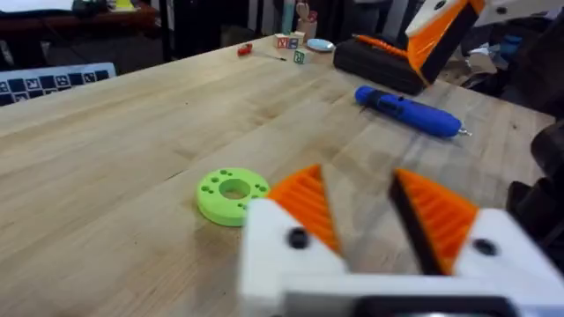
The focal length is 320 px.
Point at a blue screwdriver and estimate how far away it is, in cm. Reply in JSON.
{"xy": [407, 109], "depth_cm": 60.8}
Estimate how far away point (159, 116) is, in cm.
53.5
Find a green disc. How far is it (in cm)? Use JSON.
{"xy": [231, 193], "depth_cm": 40.4}
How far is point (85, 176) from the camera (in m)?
0.40
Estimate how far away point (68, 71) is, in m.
1.33
